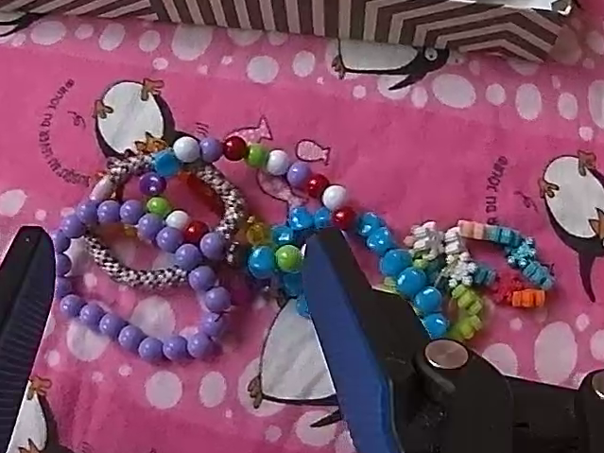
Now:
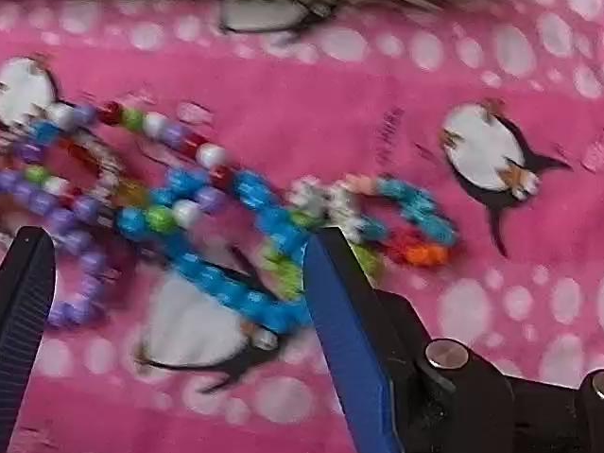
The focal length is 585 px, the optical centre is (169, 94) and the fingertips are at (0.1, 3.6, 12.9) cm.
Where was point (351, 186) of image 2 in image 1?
[463, 232]
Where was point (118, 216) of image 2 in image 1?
[246, 253]
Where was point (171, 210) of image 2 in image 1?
[297, 249]
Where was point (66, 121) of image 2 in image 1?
[189, 154]
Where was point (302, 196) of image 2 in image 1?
[422, 240]
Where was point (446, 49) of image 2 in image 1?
[546, 101]
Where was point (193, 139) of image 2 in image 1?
[316, 178]
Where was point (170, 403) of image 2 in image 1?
[281, 436]
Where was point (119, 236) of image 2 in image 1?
[241, 273]
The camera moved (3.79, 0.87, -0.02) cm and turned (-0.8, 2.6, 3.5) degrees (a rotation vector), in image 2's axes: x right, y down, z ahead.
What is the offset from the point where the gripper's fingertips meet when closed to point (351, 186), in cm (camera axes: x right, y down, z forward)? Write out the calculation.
Same point in image 1: (463, 232)
Lens distortion: too large to triangulate
Depth by eye: about 19.5 cm
Right of the camera: about 6.3 cm
Down from the camera: about 3.2 cm
From the fingertips = (right, down, depth) - fingertips = (6.3, 3.2, 19.5) - (0.1, 3.6, 12.9) = (6.2, -0.4, 6.6) cm
Would closing now pinch that exact spot? no
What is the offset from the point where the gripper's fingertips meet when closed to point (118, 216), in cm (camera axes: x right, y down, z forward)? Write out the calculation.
Same point in image 1: (246, 253)
Lens distortion: small
Without the rotation = (246, 253) rotated by (0.8, -2.6, -3.5) degrees = (228, 239)
Parallax in x = 228 - 118 = 110 px
Pixels from centre = 228 - 169 = 59 px
Depth = (focal length * move right - pixels from centre * move ahead) / parallax = (585 * 3.79 - 59 * (-0.02)) / 110 = (2217.15 - (-1.18)) / 110 = 2218.33 / 110 = 20.2 cm
Right of the camera = (x - centre x) * depth / focal length = (118 - 169) * 20.2 / 585 = -1.8 cm
Down from the camera = (y - centre y) * depth / focal length = (216 - 94) * 20.2 / 585 = 4.2 cm
From the fingertips = (right, down, depth) - fingertips = (-1.8, 4.2, 20.2) - (0.1, 3.6, 12.9) = (-1.9, 0.6, 7.3) cm
Would closing now pinch that exact spot? no
